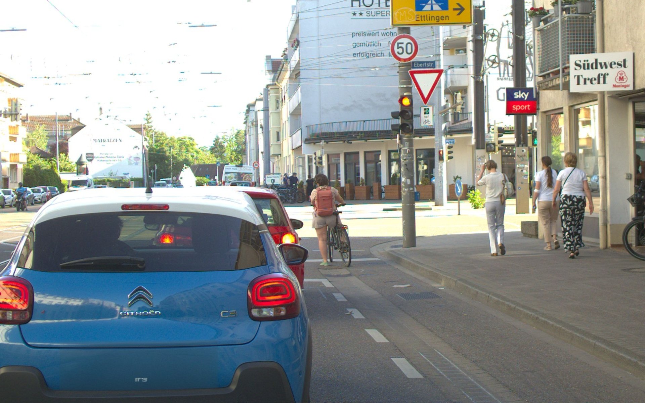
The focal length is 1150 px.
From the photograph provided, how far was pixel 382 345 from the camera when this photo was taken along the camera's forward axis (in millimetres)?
10950

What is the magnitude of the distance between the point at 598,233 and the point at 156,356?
16.6 m

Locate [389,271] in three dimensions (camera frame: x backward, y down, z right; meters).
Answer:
(-19.75, 1.26, 1.18)

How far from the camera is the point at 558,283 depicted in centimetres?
1496

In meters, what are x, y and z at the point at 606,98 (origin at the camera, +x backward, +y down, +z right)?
(-19.98, -1.70, 4.97)

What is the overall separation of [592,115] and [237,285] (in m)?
17.2

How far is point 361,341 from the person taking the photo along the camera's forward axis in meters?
11.0

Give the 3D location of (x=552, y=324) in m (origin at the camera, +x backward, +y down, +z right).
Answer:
(-11.28, 1.24, 2.28)

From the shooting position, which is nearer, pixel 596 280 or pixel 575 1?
pixel 596 280

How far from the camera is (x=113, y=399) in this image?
5.36 meters

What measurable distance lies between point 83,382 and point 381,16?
70.8 metres

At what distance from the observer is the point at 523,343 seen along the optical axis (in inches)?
424

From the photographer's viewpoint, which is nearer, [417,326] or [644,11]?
[417,326]

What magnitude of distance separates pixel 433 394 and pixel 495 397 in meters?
0.45

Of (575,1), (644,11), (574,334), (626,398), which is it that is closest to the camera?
(626,398)

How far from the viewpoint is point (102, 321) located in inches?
215

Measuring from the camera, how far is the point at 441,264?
1901 centimetres

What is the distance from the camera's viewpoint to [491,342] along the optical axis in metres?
10.8

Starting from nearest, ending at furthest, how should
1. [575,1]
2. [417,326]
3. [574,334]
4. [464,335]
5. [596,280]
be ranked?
[574,334] → [464,335] → [417,326] → [596,280] → [575,1]

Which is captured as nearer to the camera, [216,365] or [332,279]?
[216,365]

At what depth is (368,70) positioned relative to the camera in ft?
245

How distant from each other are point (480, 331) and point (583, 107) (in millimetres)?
10901

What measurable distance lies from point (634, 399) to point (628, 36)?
39.2 feet
